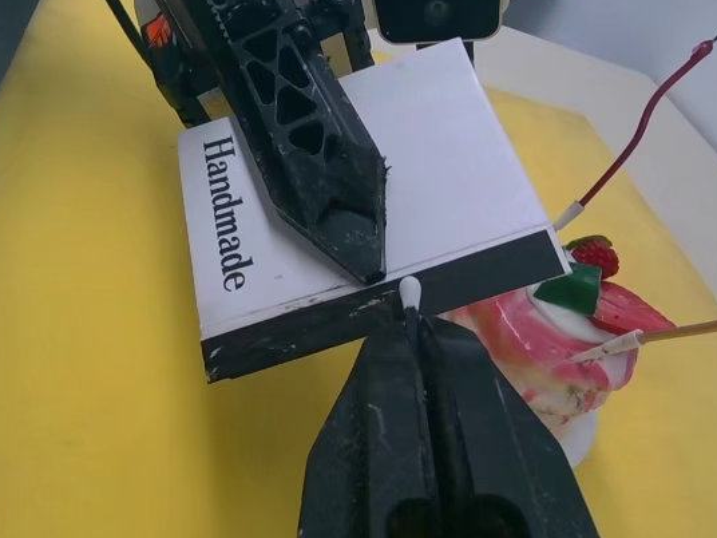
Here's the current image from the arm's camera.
Query: Determine the distance from the matchbox near <448, 163> to the match near <410, 288>. Report lengths in m. Round it.
Result: Best guess: 0.04 m.
Query: Which one is less deep in the scene, the spot at pixel <577, 328> or the matchbox near <448, 163>?
Result: That's the matchbox near <448, 163>.
Query: How much further from the camera does the spot at pixel <682, 430> appear to be than the spot at pixel <420, 137> (m)? Round it.
Result: Roughly 0.17 m.
